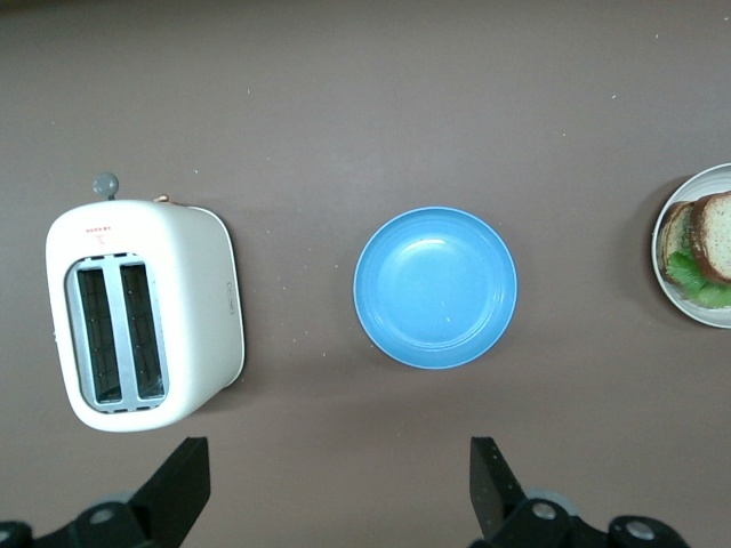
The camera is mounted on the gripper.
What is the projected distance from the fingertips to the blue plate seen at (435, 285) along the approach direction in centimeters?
39.5 cm
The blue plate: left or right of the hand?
Right
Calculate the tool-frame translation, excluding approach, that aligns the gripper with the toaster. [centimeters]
Left 21.0 cm, up 3.5 cm
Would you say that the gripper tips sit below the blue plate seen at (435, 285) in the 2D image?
Yes
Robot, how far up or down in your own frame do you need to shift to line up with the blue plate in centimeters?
Up 1.9 cm
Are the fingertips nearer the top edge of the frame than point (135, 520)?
Yes
